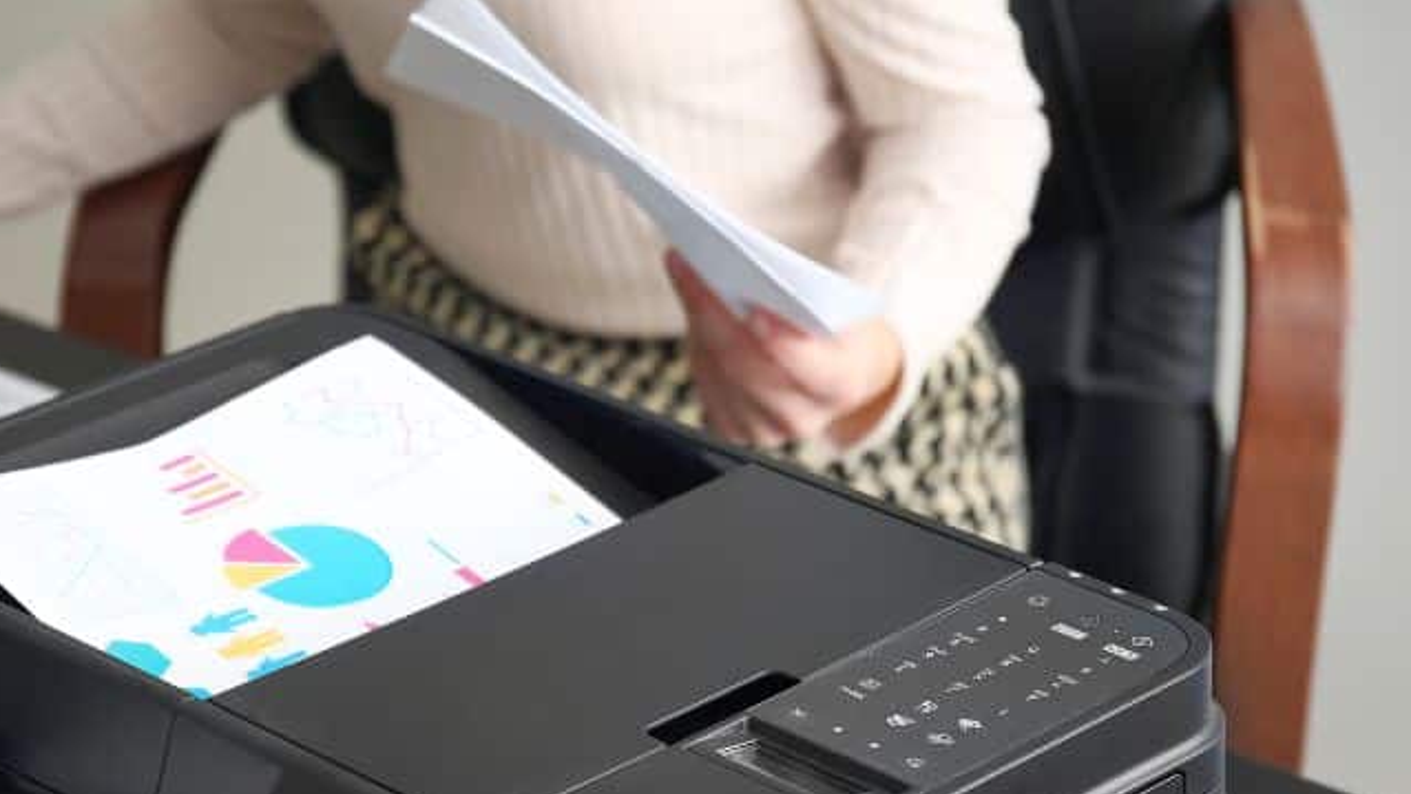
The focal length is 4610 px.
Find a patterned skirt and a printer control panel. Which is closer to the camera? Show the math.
Patterned skirt: at (655, 377), depth ≈ 209.8 cm
Printer control panel: at (976, 682), depth ≈ 126.5 cm
Comparison: 126.5 < 209.8
Closer to the camera: printer control panel
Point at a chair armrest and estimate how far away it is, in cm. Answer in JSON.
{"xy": [1279, 372], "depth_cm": 191.3}
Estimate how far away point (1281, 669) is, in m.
1.931
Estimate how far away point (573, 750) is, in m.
1.238
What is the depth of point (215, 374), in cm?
145.5
